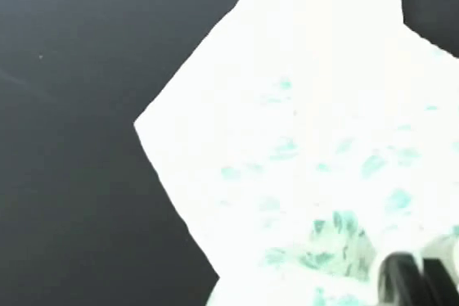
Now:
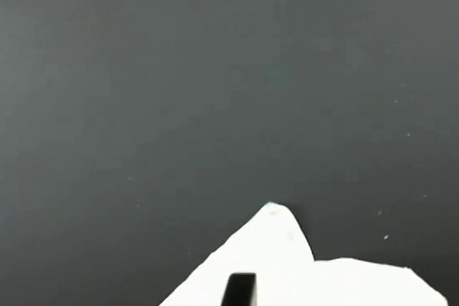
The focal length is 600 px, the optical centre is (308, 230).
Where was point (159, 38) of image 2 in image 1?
out of view
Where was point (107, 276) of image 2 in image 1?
out of view
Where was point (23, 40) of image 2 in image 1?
out of view
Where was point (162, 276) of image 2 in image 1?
out of view
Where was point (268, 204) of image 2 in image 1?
out of view
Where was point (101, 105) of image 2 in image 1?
out of view
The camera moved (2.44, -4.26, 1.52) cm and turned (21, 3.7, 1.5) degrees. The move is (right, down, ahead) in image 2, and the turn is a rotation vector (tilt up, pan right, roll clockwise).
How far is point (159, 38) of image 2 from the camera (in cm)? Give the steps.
Same point in image 1: out of view, so can't triangulate
Estimated depth ~ 28.6 cm
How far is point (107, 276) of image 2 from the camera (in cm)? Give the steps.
Same point in image 1: out of view, so can't triangulate
Estimated depth ~ 30.3 cm
